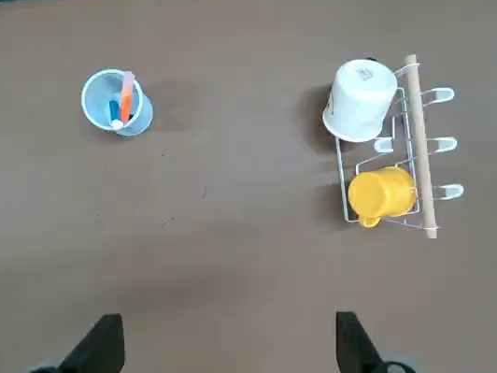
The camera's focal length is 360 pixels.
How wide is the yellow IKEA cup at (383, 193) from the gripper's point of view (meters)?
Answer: 0.098 meters
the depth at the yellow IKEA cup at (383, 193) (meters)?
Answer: 0.489 meters
